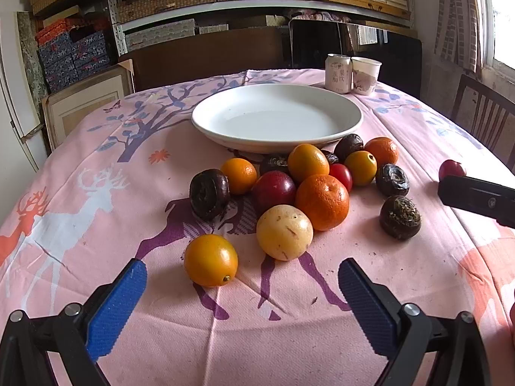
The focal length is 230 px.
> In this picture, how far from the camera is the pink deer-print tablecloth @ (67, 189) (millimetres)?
263 mm, roughly.
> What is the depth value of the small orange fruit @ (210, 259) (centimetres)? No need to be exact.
About 14 cm from the camera.
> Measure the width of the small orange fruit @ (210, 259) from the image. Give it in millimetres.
Something like 36 mm.
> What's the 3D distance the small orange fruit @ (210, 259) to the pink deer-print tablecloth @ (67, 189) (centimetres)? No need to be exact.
That's roughly 26 cm.
